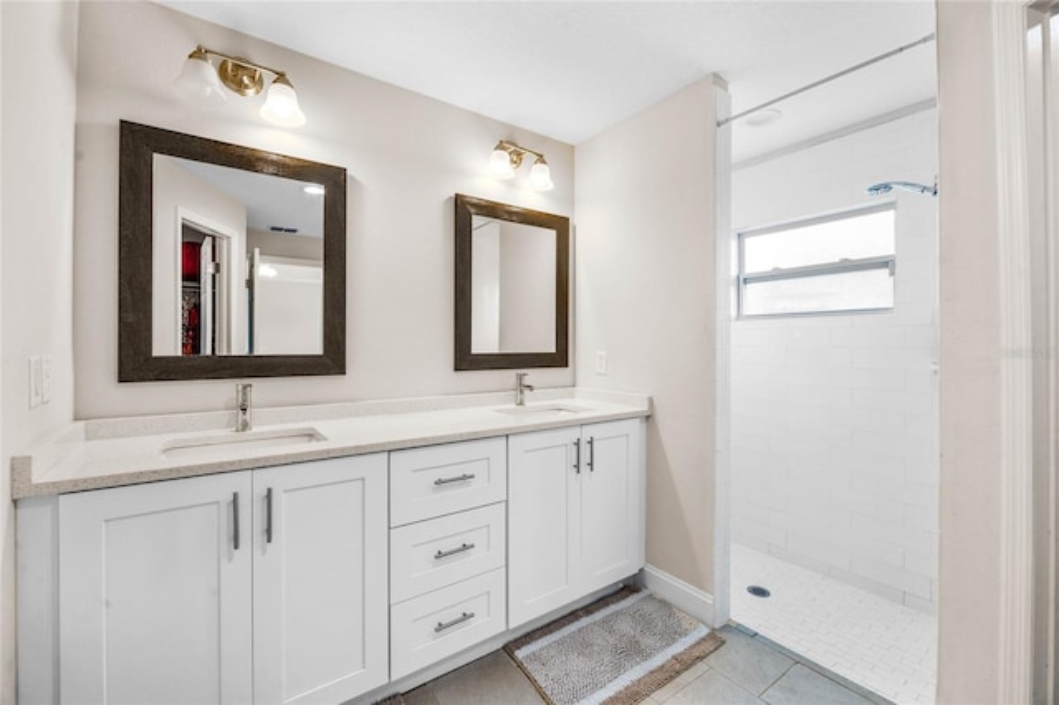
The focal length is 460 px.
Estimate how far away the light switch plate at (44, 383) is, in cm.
124.3
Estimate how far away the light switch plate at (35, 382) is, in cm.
116.9
